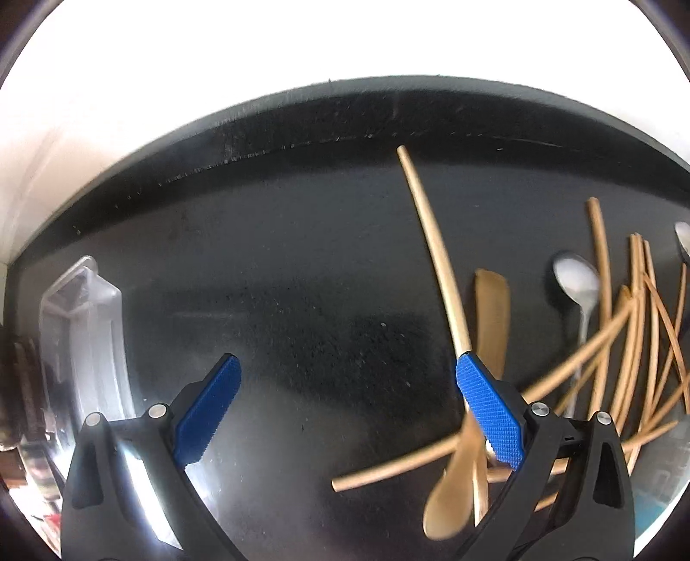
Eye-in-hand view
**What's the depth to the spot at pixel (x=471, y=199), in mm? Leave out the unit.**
181

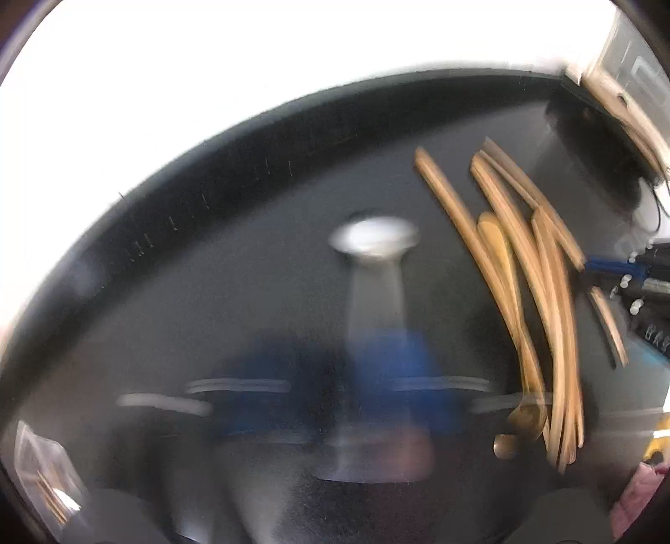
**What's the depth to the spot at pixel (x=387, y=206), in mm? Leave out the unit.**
201

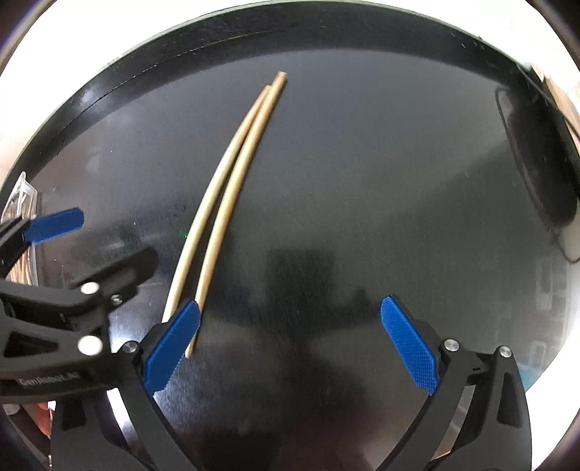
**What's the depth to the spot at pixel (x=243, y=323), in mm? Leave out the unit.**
135

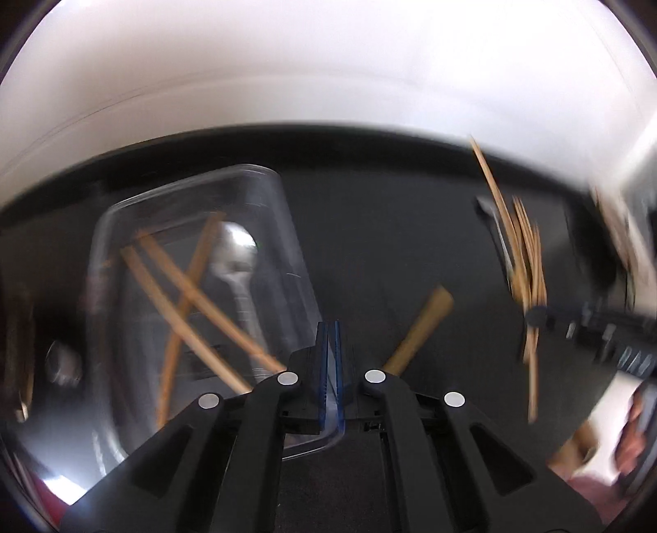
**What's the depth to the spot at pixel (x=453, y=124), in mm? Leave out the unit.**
345

